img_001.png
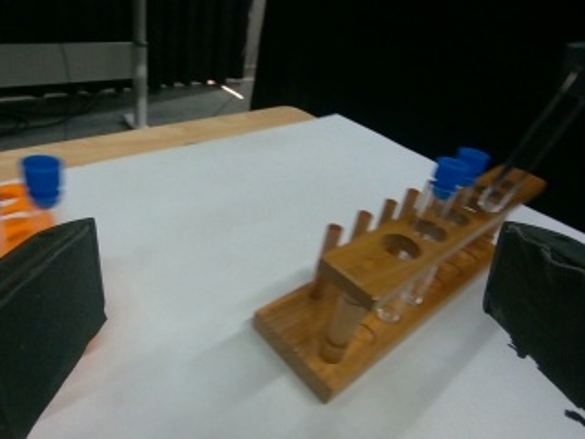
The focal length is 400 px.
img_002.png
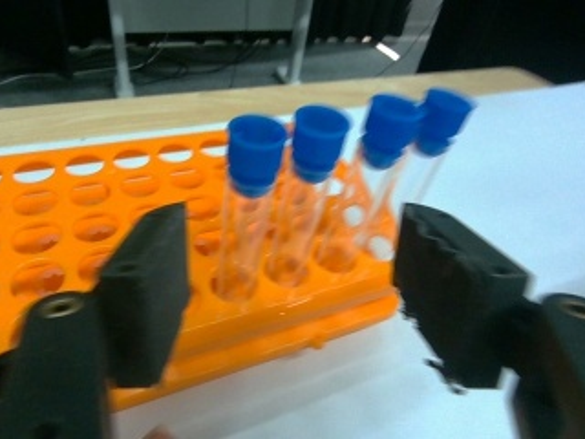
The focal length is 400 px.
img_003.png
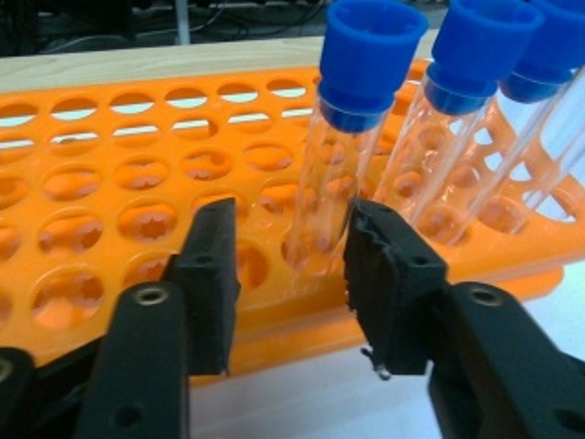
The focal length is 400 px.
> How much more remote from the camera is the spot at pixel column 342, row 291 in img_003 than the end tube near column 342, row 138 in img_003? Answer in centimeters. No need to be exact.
Around 4 cm.
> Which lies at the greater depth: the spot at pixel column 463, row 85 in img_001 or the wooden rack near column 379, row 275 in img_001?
The spot at pixel column 463, row 85 in img_001.
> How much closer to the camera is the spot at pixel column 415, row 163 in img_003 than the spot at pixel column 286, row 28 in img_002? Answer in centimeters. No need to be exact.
157 cm.
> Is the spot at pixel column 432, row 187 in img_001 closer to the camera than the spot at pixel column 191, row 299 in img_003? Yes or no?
No.
